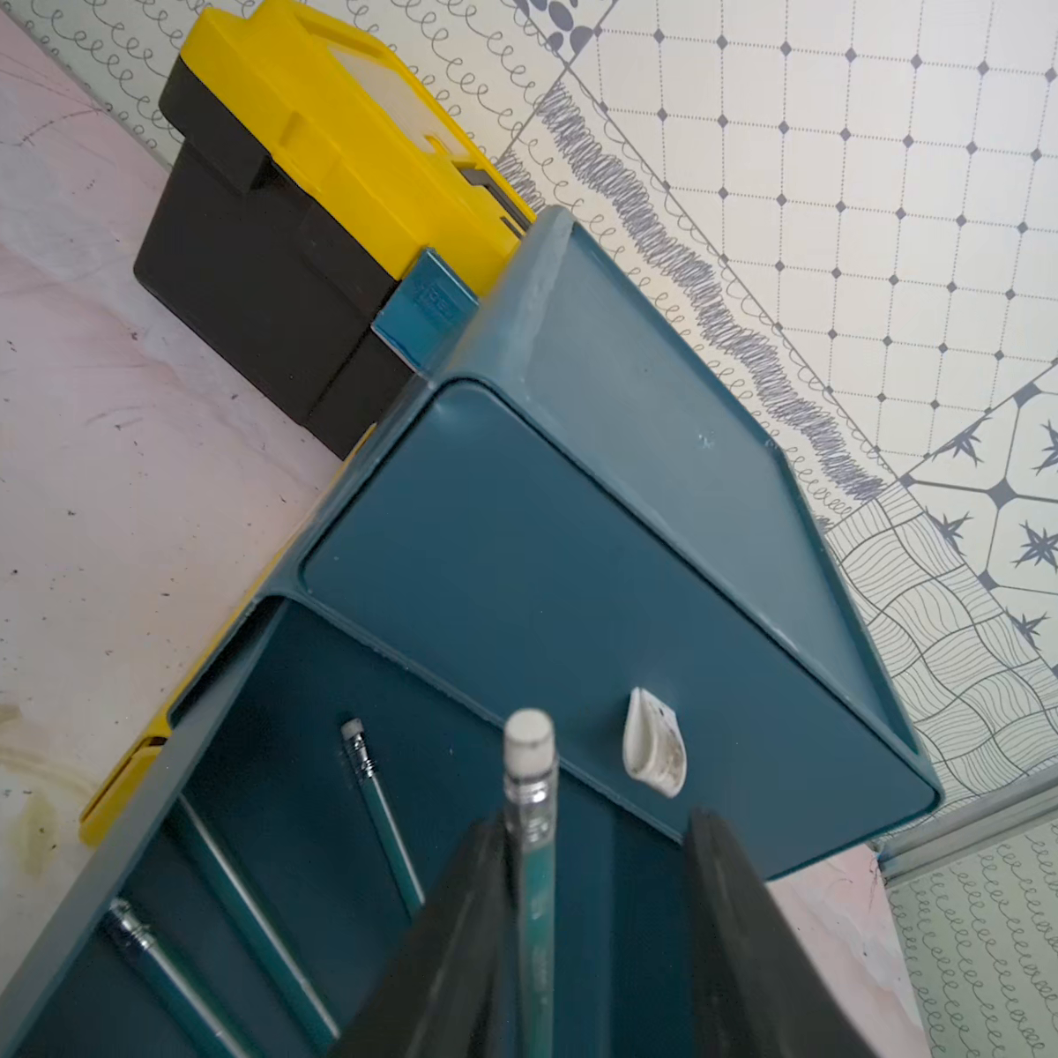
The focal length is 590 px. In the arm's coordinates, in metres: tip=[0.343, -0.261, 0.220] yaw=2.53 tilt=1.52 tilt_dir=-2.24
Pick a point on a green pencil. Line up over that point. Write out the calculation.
Green pencil: at (532, 880)
Going straight down, the gripper lands: below the picture
Error right in the picture ≈ -0.013 m
Error up in the picture ≈ -0.009 m (as if seen from straight overhead; perspective puts the point's pixel above the landing spot)
Picture right, in the arm's axes = (cos(yaw), sin(yaw)) = (cos(2.53), sin(2.53)) = (-0.819, 0.574)
Picture up, in the arm's axes = (-sin(yaw), cos(yaw)) = (-0.574, -0.819)
Move = error right × picture right + error up × picture up = -0.013 × (-0.819, 0.574) + (-0.009) × (-0.574, -0.819) = (0.016, 0.000) m
New position = tip + move = (0.343, -0.261) + (0.016, 0.000) = (0.359, -0.261) m
Length of the move = √(0.016² + 0.000²) = 0.016 m
Already lined up (within 0.02 m)? 0.016 < 0.02, so yes
